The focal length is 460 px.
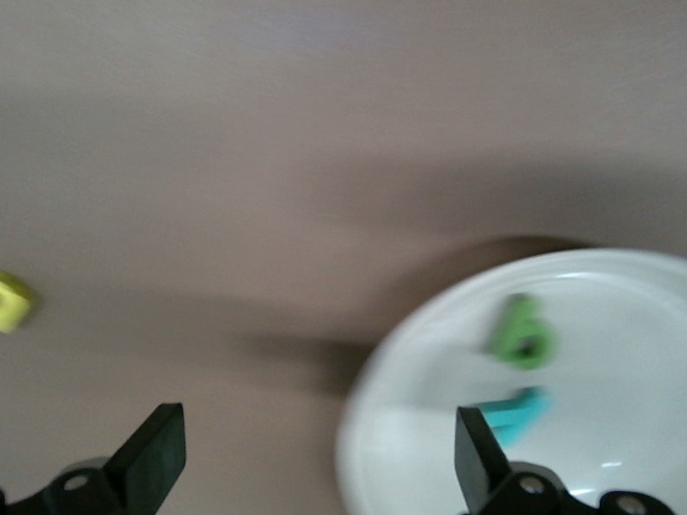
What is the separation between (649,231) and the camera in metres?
0.19

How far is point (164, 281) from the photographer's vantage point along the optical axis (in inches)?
8.59

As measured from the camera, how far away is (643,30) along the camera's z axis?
0.17 m

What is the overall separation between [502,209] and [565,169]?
1.19 inches

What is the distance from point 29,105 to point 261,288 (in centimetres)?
12.6

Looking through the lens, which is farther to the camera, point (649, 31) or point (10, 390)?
point (10, 390)

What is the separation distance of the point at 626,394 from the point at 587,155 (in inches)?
4.48

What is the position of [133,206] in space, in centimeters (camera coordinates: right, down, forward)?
(-9.4, -2.3, 20.8)

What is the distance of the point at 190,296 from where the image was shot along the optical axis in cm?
22.0

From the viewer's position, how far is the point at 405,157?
0.19 m

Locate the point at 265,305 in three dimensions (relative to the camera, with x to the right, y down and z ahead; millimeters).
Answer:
(-36, 22, 218)

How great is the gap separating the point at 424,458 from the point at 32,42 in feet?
0.84

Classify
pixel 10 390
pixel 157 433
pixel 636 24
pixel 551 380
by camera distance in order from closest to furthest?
pixel 157 433
pixel 636 24
pixel 551 380
pixel 10 390

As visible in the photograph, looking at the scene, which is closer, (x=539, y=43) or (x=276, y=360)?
(x=539, y=43)

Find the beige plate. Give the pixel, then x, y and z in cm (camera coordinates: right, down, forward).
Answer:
[638, 464], at (14.5, 10.2, 22.4)

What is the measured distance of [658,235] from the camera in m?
0.19

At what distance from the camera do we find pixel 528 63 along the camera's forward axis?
0.18m

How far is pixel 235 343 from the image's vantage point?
22.5 centimetres
